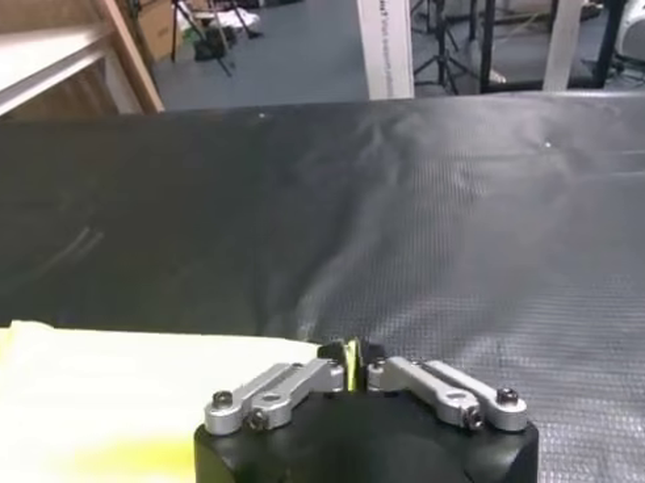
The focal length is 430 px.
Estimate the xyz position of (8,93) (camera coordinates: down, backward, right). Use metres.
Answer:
(-0.295, -0.873, -0.628)

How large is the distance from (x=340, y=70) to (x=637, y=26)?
161.8 centimetres

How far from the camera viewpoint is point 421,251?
0.28 meters

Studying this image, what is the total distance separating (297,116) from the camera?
0.47 meters

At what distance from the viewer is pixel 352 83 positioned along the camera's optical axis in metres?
2.69

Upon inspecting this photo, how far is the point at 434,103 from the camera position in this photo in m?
0.43

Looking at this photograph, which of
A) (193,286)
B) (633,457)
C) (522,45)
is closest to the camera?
(633,457)

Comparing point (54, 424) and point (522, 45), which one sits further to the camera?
point (522, 45)

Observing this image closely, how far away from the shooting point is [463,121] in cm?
39.8

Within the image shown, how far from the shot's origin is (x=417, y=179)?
34.2cm

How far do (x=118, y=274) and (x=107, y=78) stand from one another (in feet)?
3.48

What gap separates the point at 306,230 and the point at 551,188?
0.18 m

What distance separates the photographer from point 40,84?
0.94 metres

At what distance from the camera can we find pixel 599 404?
0.19 meters

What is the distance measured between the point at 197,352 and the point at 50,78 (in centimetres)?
99.6

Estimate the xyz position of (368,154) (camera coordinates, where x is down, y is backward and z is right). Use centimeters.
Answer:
(-7.7, -38.2, 4.1)

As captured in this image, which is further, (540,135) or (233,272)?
(540,135)
